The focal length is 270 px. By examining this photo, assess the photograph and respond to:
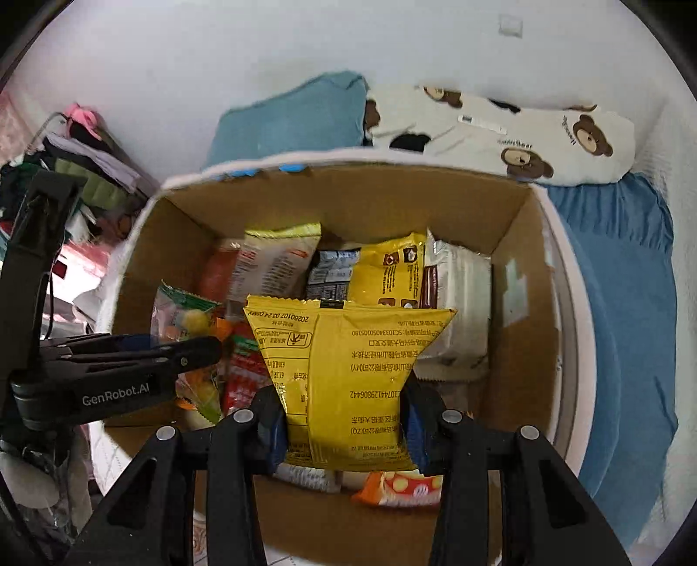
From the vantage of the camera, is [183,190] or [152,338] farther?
[183,190]

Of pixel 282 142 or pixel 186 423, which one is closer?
pixel 186 423

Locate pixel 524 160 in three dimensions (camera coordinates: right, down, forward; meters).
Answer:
(0.524, -0.401, 0.589)

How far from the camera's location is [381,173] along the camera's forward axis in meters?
0.163

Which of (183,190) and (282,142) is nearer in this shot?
(183,190)

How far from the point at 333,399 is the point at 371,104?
37.17 inches

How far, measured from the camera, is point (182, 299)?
6.07 inches

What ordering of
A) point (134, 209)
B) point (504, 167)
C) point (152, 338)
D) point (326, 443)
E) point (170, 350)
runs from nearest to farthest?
1. point (326, 443)
2. point (170, 350)
3. point (152, 338)
4. point (504, 167)
5. point (134, 209)

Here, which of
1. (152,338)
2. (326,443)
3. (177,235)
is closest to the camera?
(326,443)

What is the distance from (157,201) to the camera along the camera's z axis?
212 millimetres

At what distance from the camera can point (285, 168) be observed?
0.556 ft

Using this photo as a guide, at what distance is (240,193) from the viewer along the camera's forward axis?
0.676ft

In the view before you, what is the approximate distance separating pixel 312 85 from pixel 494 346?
1.025m

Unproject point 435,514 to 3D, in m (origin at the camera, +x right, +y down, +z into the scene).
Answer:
(0.070, 0.172, 0.151)

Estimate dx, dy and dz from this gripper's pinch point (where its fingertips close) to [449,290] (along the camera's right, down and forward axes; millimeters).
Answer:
(73, -41, 54)

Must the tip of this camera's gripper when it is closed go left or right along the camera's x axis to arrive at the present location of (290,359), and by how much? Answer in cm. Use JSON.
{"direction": "left", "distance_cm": 2.1}

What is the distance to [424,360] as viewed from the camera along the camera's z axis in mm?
178

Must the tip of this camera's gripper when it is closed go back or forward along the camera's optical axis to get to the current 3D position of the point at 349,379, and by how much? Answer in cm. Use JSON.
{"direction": "back", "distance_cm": 3.9}

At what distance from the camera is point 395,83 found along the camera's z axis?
72.7 centimetres

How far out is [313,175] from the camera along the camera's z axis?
17.5 cm

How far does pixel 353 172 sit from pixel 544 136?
0.823m

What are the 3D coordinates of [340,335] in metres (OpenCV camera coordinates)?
(-0.002, 0.014, 0.097)

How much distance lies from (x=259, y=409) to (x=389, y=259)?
0.560ft

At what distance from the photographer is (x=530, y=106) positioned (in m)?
0.602

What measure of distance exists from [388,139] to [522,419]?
813 millimetres

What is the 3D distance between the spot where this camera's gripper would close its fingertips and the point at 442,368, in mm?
88

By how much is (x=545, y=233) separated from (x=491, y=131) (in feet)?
2.568
